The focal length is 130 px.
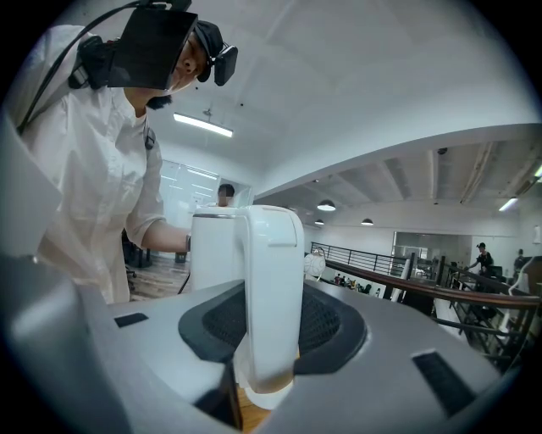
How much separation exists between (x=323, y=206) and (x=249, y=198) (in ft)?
7.121

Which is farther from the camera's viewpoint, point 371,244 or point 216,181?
point 371,244

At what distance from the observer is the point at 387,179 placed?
344.1cm

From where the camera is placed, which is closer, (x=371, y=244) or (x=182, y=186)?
(x=182, y=186)

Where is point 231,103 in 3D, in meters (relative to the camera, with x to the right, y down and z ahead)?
(-0.896, -2.552, 2.271)

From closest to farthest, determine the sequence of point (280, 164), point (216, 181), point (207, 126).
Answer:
point (207, 126) < point (280, 164) < point (216, 181)

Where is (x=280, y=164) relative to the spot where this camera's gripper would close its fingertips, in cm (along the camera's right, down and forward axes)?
(22.4, -128.2, 273.8)

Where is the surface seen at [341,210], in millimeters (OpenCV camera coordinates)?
(4099, -370, 6930)

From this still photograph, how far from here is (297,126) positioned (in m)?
2.451

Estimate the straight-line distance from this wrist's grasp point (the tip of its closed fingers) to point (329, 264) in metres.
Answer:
1.415

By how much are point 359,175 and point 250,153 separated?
3.745 metres

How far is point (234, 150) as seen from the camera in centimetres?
344.1

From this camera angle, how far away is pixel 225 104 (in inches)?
90.57

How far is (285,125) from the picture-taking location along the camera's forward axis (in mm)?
2744

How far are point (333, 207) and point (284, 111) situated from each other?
2742mm

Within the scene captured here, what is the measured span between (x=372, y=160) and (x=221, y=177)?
336.1cm

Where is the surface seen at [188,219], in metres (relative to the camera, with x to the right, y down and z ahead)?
(-2.141, 0.077, 2.980)

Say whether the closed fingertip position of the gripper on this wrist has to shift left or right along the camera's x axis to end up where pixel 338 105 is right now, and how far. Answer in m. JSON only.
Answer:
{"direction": "right", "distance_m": 1.065}

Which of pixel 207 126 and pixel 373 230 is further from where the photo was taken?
pixel 373 230

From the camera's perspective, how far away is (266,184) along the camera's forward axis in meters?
3.319

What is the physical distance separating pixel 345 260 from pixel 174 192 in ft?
26.675

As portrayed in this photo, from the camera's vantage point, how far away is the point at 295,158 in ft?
7.638

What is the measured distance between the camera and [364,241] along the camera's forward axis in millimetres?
5632

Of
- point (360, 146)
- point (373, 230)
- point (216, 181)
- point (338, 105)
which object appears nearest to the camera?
point (360, 146)

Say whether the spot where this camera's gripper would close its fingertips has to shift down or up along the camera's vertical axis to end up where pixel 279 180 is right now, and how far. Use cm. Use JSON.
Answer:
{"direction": "up", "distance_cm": 85.6}

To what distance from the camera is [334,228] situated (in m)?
7.360

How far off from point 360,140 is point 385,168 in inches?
122.65
